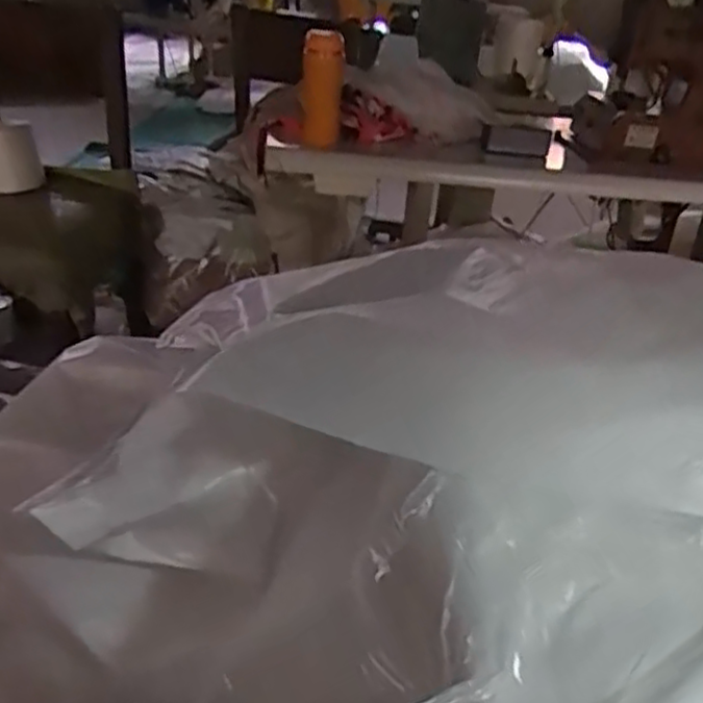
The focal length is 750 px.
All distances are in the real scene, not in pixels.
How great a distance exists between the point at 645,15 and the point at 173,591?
4.005 feet

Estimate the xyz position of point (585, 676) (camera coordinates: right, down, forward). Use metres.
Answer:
(0.120, 0.166, 0.366)

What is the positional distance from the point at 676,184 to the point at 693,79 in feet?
0.66

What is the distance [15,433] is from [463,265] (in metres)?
0.44

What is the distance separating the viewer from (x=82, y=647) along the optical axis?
0.66m

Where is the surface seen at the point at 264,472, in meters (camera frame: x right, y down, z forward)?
(-0.075, 0.104, 0.638)

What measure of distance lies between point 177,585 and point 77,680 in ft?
0.40

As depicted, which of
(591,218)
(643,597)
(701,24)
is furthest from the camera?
(591,218)

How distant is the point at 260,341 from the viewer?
499 mm

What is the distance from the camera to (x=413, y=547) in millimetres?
449

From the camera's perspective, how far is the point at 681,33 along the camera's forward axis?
1341 mm

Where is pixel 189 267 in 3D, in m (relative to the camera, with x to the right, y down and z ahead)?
(-0.401, -0.207, 1.894)

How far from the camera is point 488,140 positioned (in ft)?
4.61

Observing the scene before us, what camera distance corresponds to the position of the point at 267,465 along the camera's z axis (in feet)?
2.09

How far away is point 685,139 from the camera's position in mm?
1405

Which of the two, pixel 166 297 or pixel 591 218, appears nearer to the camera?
pixel 591 218

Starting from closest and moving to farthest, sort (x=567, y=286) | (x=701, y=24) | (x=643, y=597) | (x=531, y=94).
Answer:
(x=643, y=597)
(x=567, y=286)
(x=701, y=24)
(x=531, y=94)

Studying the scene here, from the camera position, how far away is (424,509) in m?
0.44

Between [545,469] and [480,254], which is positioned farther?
[480,254]

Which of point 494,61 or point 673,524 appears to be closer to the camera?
point 673,524

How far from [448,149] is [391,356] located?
0.94m

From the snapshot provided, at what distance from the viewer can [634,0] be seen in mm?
1306

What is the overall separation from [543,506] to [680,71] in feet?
4.04
